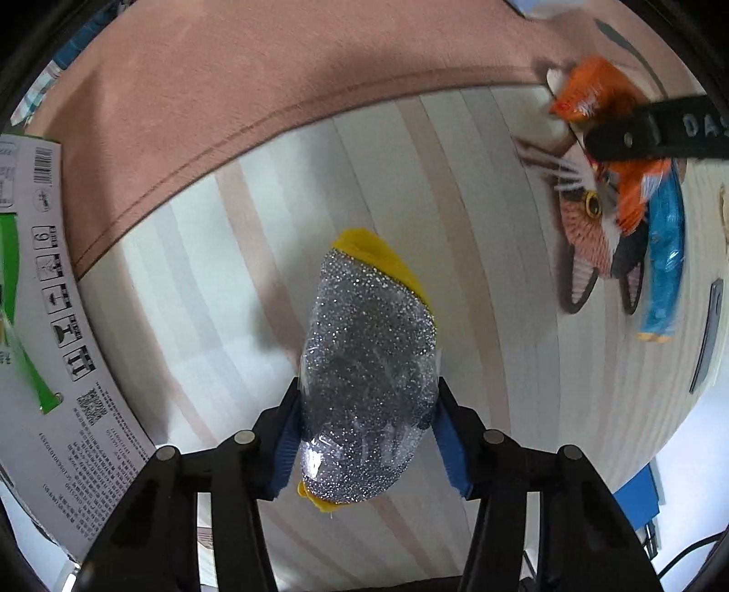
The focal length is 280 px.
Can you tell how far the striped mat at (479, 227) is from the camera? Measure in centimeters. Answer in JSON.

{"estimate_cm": 10.8}

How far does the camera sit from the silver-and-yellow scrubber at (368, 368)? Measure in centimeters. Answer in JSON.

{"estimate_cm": 9.1}

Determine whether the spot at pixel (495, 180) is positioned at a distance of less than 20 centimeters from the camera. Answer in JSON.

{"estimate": true}

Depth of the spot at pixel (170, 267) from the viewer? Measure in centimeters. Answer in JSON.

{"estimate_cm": 10.6}

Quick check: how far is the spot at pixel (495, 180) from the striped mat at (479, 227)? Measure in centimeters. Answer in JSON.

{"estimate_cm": 2.3}

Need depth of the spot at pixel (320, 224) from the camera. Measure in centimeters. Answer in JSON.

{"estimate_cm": 10.6}

